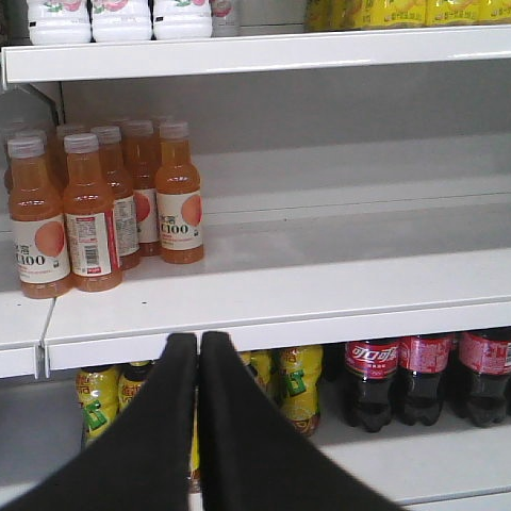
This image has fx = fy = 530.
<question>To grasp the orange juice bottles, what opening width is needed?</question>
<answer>5.9 centimeters</answer>
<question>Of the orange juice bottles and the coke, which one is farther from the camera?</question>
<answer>I'd go with the coke.</answer>
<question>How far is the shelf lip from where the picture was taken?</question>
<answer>About 60.1 centimeters from the camera.</answer>
